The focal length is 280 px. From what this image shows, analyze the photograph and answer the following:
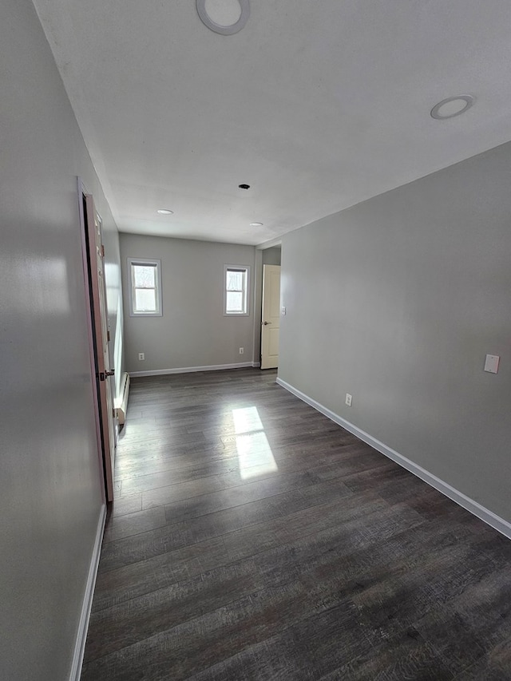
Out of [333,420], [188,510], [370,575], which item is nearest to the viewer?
[370,575]

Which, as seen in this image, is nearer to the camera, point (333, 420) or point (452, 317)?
point (452, 317)

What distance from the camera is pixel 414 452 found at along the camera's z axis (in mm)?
2438

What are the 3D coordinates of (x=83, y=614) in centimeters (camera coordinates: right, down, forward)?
(-77, 122, 124)

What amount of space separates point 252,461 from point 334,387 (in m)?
1.45

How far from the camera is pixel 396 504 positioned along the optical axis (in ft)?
6.81

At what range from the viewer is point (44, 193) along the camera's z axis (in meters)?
0.99

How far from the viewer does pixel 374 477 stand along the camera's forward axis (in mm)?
2373

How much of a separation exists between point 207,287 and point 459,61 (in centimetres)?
455

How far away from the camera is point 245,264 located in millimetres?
5598

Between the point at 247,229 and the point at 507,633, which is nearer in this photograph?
the point at 507,633

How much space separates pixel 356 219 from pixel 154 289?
3.61m

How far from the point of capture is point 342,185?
2.50 metres

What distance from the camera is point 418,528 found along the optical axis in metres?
1.87

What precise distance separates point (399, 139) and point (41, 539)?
8.47ft

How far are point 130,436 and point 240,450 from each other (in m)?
1.21

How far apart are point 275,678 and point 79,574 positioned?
93cm

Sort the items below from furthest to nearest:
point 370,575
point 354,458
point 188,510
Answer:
point 354,458 → point 188,510 → point 370,575

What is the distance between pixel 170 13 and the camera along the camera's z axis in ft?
3.29

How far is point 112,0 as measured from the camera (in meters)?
0.96

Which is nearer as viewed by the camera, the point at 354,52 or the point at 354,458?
the point at 354,52

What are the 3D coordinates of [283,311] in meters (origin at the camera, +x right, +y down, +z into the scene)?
(0.46, -0.48, 4.59)

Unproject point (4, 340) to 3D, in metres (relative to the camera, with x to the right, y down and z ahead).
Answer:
(-0.59, 0.00, 0.66)
